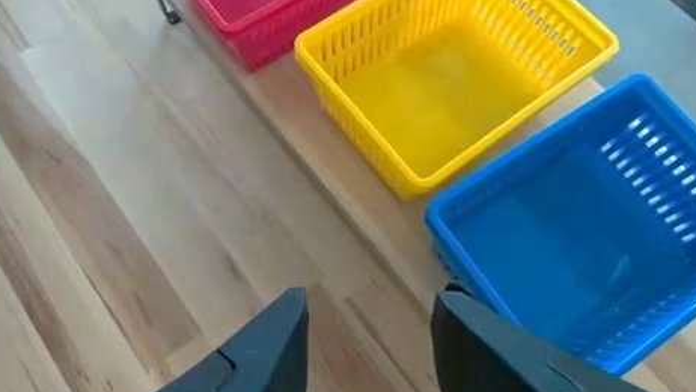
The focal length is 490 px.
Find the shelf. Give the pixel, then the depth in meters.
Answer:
(333,177), 0.322 meters

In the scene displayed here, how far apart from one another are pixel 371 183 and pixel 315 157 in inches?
1.63

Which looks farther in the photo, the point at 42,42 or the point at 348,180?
the point at 42,42

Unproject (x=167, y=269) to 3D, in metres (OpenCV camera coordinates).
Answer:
(-0.126, 0.051, 0.331)

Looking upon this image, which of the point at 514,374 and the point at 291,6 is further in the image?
the point at 291,6

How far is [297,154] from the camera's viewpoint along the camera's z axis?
0.332 m

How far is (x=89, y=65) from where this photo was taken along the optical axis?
0.390m

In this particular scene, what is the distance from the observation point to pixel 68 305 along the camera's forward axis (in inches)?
12.43

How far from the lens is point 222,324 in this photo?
31.9 cm

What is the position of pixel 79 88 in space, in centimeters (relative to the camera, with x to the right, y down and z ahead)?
(-21.4, -8.6, 38.1)

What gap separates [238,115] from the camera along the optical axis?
0.383m

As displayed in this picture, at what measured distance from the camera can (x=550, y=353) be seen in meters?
0.074

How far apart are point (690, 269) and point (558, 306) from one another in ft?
0.266

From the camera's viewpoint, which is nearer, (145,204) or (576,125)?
(576,125)

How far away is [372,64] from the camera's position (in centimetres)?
34.0

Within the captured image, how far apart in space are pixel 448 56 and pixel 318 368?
23.4 cm

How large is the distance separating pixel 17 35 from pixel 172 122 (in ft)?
0.522

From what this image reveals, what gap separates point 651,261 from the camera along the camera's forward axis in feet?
1.011
